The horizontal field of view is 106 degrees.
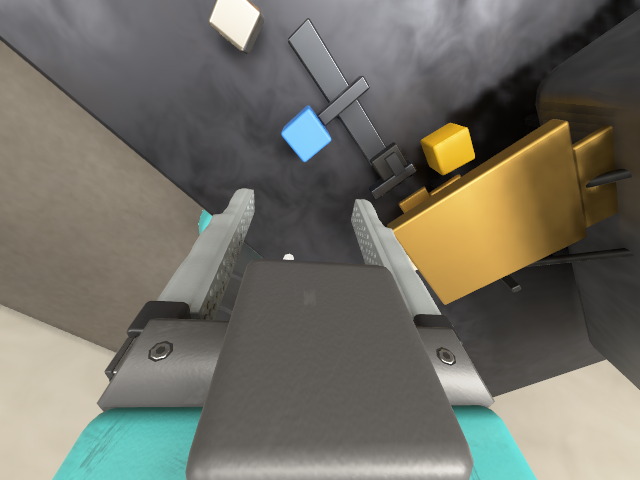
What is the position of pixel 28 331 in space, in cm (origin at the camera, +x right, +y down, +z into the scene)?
(-191.5, 60.1, 159.0)

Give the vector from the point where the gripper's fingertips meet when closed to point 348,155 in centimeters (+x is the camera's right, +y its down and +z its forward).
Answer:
(5.6, -11.1, 21.9)

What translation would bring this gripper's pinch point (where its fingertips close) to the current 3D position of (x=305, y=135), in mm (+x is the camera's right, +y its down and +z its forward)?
(-9, -114, 152)

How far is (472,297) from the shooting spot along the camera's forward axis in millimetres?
589

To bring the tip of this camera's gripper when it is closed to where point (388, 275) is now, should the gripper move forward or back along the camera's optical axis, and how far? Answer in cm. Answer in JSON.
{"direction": "back", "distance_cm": 11.6}

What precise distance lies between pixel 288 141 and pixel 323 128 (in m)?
0.049

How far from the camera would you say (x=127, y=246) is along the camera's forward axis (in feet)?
4.483

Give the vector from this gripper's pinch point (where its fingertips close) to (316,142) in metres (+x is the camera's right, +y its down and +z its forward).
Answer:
(0.006, -0.107, 0.158)

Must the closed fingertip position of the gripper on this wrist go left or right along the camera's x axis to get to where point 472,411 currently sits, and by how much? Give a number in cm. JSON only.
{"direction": "right", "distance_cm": 4.2}

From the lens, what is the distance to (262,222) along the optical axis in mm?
444

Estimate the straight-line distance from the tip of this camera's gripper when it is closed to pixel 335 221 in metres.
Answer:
0.287

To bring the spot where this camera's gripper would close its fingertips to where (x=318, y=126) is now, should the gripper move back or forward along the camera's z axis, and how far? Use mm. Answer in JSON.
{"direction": "forward", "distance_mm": 147}

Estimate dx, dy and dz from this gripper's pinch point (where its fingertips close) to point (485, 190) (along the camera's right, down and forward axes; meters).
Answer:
(0.178, -0.026, 0.078)

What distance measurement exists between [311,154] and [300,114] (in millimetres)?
51

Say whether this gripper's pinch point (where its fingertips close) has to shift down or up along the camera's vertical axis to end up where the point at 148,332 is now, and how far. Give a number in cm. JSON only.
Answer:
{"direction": "down", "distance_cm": 4.5}

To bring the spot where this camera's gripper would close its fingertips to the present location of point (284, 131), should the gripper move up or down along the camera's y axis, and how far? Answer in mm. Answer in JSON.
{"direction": "up", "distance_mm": 118}

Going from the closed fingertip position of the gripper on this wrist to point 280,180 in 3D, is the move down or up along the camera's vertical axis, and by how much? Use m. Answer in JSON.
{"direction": "up", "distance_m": 0.075}

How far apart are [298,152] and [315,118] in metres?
0.048

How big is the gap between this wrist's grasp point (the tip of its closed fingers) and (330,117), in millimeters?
215

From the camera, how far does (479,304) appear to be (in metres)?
0.605
